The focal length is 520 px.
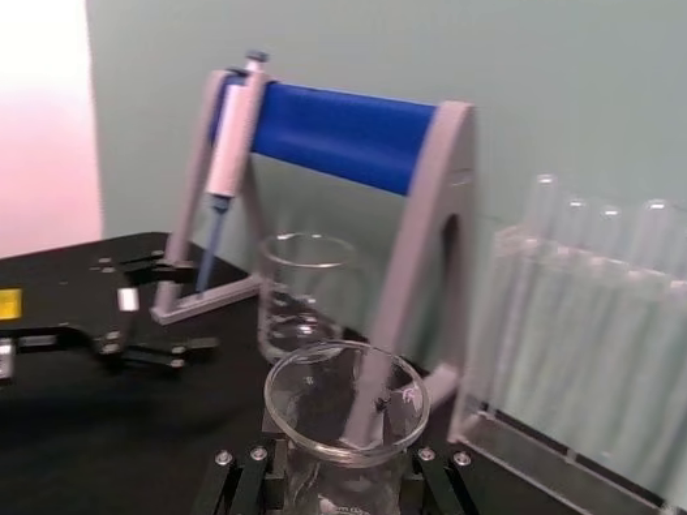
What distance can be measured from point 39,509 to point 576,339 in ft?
1.366

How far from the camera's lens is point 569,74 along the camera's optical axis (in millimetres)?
390

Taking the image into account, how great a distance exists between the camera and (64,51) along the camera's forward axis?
887mm

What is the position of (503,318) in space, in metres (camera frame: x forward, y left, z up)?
(0.417, -0.127, -0.049)

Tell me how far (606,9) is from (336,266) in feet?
0.934

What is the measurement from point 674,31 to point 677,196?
4.23 inches

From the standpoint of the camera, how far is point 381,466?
14.7 centimetres

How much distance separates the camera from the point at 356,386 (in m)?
0.175

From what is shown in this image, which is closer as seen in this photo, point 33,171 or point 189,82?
point 189,82

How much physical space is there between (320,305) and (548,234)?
0.218 metres

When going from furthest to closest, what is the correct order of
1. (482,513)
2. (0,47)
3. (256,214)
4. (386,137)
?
(0,47) > (256,214) > (386,137) > (482,513)

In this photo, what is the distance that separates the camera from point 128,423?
418 millimetres

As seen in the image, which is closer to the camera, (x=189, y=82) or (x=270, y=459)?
(x=270, y=459)

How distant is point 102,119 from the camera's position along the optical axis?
3.114 ft

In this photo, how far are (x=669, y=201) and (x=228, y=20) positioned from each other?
0.533m

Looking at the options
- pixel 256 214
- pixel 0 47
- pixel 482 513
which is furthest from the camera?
pixel 0 47

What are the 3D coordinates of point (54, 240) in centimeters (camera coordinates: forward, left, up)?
(99.4, 58.1, 3.4)

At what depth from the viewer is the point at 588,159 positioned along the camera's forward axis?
394mm

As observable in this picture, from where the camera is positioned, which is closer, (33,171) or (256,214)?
(256,214)

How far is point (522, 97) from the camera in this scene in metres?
0.417

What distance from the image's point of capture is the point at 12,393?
43.6 centimetres

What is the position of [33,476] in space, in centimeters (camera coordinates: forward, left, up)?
(35.8, 22.4, -15.9)

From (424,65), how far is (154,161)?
54.4cm
